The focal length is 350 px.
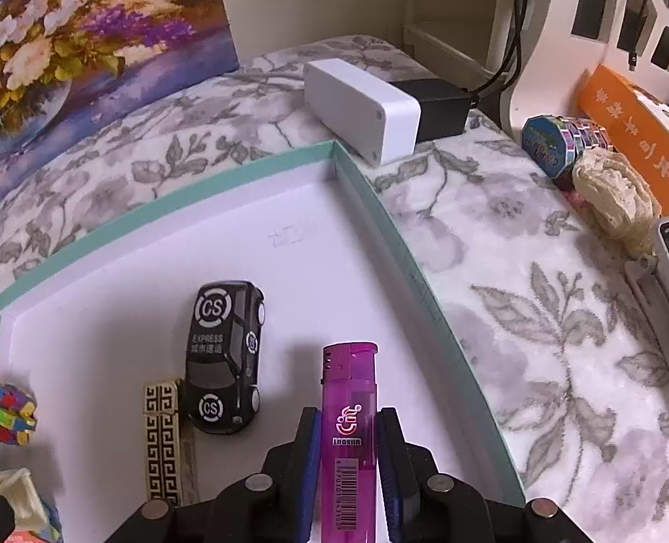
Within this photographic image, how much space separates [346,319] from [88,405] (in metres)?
0.16

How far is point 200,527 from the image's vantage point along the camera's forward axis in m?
0.06

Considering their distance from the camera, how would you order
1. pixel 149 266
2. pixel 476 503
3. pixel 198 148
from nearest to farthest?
pixel 476 503, pixel 149 266, pixel 198 148

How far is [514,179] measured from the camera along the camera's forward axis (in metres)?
0.22

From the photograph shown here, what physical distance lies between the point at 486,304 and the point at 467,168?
0.11 m

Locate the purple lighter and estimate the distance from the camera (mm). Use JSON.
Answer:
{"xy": [348, 447], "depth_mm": 105}

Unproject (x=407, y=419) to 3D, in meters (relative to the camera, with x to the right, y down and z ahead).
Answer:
(0.032, 0.064, 0.138)

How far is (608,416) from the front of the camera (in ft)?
0.42

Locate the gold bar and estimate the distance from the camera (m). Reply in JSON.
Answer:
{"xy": [163, 436], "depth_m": 0.124}

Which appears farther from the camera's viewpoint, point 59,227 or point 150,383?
point 59,227

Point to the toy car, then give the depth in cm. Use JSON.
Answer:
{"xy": [224, 358], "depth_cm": 13.2}

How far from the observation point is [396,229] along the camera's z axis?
0.16m

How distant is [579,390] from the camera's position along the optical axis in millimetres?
138

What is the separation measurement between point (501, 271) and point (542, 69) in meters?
0.20

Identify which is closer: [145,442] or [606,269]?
[145,442]

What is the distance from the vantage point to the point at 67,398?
0.15 m

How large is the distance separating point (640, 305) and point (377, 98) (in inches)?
8.65

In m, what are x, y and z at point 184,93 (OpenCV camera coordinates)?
(-0.173, -0.215, 0.338)

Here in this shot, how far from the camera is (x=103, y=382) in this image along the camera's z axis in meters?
0.16

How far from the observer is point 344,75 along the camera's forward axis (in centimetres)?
22.4
